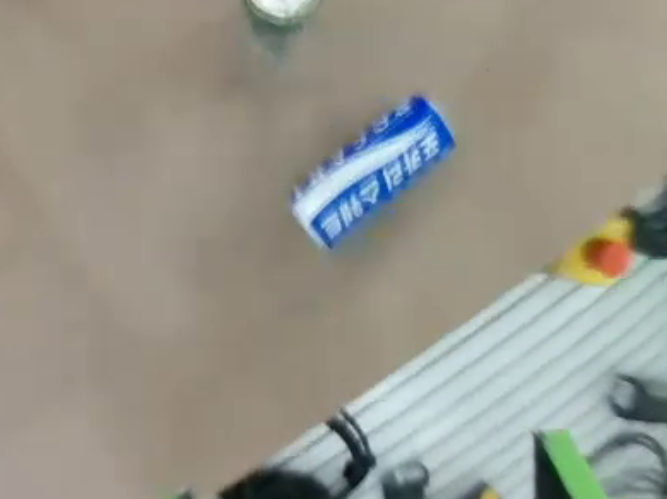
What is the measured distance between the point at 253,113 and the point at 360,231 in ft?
0.422

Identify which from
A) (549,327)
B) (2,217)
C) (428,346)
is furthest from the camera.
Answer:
(549,327)

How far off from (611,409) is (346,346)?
39.2 centimetres

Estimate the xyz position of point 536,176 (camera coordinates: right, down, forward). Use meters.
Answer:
(0.177, -0.065, 0.520)

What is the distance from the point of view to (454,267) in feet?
1.726

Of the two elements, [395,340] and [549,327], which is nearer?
[395,340]

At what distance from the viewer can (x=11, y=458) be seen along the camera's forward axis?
50.1cm

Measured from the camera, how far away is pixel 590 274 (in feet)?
2.061

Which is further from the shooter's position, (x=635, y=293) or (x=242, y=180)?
(x=635, y=293)

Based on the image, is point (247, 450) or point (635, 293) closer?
point (247, 450)

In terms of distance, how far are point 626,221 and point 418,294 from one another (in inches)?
10.70

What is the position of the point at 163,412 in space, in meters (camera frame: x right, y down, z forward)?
(-0.150, 0.141, 0.513)

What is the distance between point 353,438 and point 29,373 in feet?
1.178

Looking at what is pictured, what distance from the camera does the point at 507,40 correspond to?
19.49 inches

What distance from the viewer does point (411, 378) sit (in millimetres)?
668

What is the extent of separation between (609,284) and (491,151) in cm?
25.6

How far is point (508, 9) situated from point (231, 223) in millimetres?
296

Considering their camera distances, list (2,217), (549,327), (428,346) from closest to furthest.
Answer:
(2,217) < (428,346) < (549,327)

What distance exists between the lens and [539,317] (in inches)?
26.32

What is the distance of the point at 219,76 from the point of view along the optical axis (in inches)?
18.49

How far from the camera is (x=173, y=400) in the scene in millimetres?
512

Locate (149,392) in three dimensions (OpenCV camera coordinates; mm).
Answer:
(-160, 122, 508)

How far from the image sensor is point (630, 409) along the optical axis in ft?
2.255
